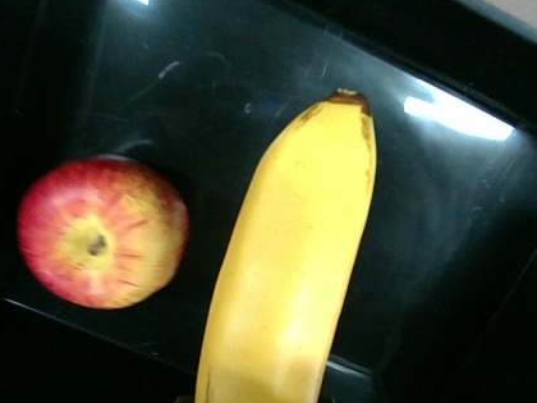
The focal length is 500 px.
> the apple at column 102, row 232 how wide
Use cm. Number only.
7.5
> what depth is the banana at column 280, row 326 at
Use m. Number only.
0.135
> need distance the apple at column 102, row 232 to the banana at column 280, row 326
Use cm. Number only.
11.6
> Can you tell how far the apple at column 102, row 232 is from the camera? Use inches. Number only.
8.5
